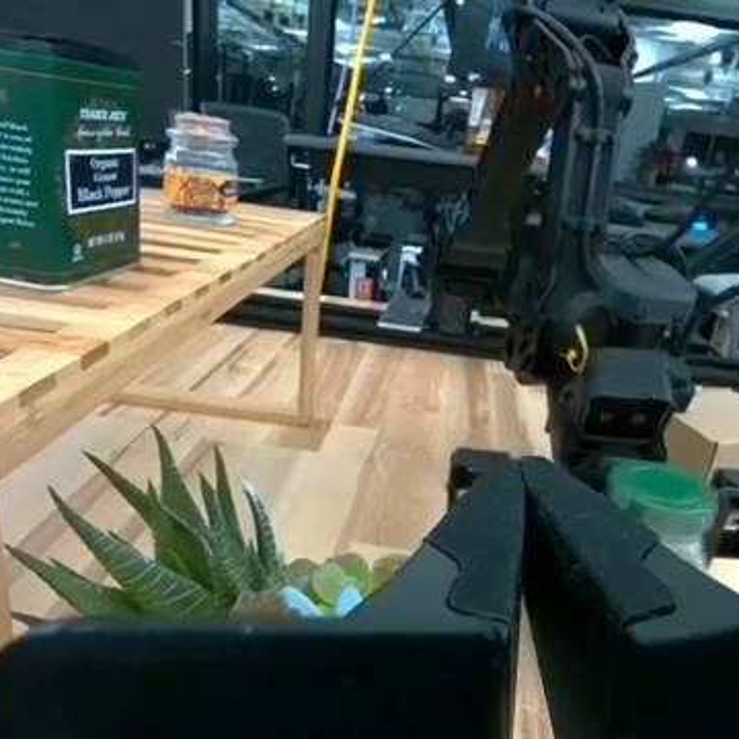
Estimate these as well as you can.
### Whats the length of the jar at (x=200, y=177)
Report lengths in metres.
0.056 m.

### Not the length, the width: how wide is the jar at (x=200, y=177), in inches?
That'd be about 1.5 in.

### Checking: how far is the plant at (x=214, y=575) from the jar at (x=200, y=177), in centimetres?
About 24.6 cm apart.

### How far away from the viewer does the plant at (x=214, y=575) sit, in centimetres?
It's roughly 20.5 cm from the lens.

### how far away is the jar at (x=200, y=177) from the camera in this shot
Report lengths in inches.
It's 14.5 in away.

